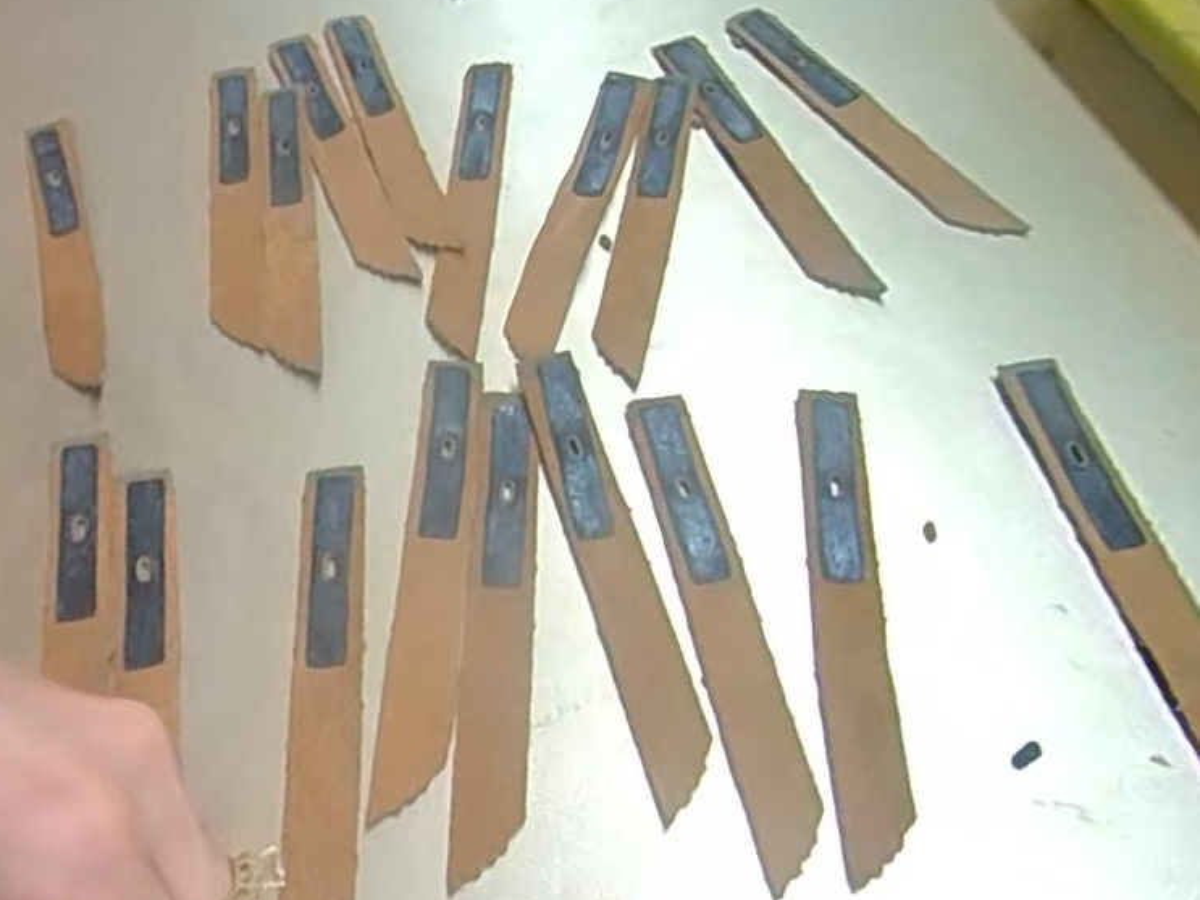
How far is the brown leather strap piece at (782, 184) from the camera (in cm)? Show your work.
Edge pixels: (668, 44), (858, 296)
Real span ≈ 10.2 cm
Span in the image = √((858 - 668)² + (296 - 44)²) = 316 px
Focal length ≈ 1010 px
Distance = focal length × real span / span in the image = 1010 × 10.2 / 316 = 32.6 cm
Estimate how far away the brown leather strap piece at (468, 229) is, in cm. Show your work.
Edge pixels: (490, 63), (448, 351)
Real span ≈ 9.4 cm
Span in the image = √((490 - 448)² + (351 - 63)²) = 291 px
Distance = focal length × real span / span in the image = 1010 × 9.4 / 291 = 32.6 cm
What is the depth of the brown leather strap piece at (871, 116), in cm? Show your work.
Edge pixels: (734, 15), (1000, 235)
Real span ≈ 11.3 cm
Span in the image = √((1000 - 734)² + (235 - 15)²) = 345 px
Distance = focal length × real span / span in the image = 1010 × 11.3 / 345 = 33.1 cm
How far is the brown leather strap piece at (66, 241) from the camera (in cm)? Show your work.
Edge pixels: (55, 123), (80, 392)
Real span ≈ 8.8 cm
Span in the image = √((80 - 55)² + (392 - 123)²) = 270 px
Distance = focal length × real span / span in the image = 1010 × 8.8 / 270 = 32.9 cm
